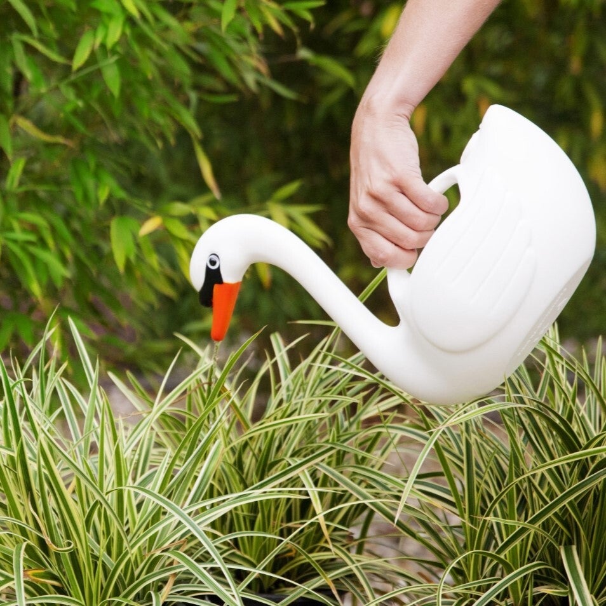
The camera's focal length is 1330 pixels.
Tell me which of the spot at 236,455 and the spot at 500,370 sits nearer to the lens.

It looks like the spot at 500,370 is nearer.

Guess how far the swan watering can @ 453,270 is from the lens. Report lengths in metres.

1.129 m from the camera.

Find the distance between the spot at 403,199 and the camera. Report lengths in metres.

1.168 m, roughly.

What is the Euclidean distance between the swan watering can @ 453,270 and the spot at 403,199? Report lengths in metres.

~0.084 m

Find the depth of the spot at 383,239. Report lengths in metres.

The spot at 383,239 sits about 1.192 m away.

